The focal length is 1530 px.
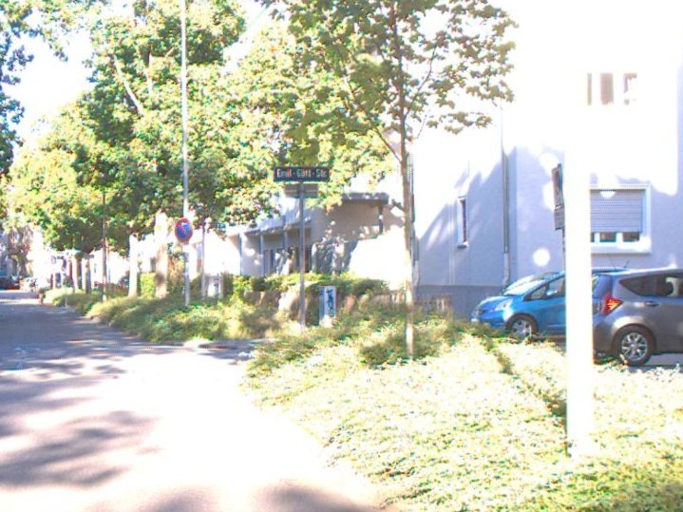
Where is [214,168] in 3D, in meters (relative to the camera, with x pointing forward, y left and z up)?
(40.14, 3.34, 2.19)

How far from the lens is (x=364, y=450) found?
11966mm

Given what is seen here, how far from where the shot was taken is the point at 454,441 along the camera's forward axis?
33.5 feet

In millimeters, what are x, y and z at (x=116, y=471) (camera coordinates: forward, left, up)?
(11908, 1755, -1614)

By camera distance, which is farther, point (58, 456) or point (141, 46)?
point (141, 46)

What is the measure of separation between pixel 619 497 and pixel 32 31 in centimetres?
4235

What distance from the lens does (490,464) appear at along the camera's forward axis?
30.4 ft

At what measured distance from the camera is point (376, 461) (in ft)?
37.2

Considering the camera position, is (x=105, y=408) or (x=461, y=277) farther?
(x=461, y=277)

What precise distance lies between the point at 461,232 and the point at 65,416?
27455 mm

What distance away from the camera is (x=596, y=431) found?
875cm

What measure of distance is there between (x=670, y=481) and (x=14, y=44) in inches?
1678

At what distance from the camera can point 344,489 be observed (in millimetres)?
11317

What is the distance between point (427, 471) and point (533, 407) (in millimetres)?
836

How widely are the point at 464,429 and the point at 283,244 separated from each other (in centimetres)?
6049

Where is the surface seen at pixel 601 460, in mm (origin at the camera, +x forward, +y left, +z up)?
(7767, -1266, -957)

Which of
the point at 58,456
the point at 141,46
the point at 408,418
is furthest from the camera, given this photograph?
the point at 141,46

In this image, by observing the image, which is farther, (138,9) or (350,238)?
(350,238)

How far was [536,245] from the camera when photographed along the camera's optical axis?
123 ft

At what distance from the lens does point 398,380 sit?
1416 cm

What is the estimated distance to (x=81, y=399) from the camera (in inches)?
730

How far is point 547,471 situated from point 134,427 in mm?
8632

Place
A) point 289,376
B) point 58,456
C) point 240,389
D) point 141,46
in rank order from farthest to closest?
point 141,46 > point 240,389 > point 289,376 > point 58,456
